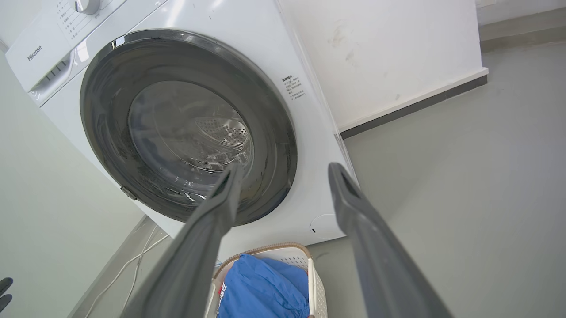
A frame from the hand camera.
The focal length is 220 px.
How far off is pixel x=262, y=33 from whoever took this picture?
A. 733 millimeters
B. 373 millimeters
B.
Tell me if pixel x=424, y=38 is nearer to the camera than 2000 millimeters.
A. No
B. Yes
B.
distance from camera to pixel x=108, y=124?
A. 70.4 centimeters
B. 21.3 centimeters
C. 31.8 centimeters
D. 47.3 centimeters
D.
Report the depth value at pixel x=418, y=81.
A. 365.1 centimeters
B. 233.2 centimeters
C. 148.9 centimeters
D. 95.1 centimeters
D.
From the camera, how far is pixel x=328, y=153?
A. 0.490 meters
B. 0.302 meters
A.
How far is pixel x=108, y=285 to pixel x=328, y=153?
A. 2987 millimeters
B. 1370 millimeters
B.
